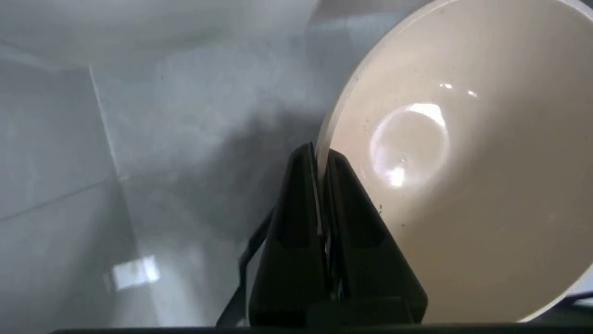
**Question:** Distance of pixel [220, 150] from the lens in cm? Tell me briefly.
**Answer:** 67.9 cm from the camera.

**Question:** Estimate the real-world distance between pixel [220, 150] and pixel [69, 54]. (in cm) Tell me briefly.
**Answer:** Around 32.0 cm, point to point.

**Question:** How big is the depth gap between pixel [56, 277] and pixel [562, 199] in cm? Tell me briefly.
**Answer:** Around 32.4 cm, I think.

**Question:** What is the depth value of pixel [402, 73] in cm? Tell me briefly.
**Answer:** I'd say 13.4 cm.

